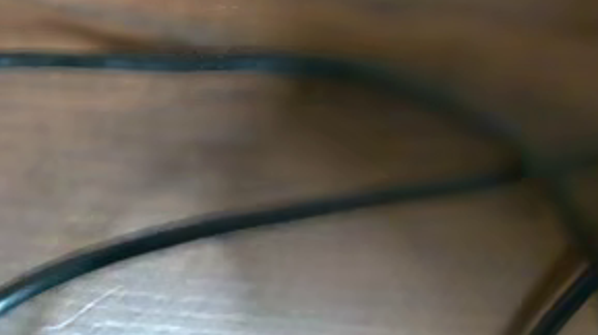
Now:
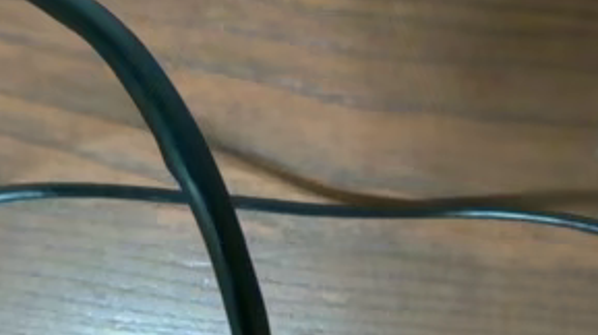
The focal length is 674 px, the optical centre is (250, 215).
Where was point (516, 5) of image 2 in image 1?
out of view
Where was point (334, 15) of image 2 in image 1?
out of view
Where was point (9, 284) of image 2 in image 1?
out of view
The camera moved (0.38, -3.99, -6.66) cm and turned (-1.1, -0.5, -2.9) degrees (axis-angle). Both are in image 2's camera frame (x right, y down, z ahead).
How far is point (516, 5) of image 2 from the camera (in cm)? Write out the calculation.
Same point in image 1: out of view, so can't triangulate
Depth ≈ 21.5 cm
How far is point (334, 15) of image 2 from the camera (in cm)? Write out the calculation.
Same point in image 1: out of view, so can't triangulate
Depth ≈ 22.2 cm
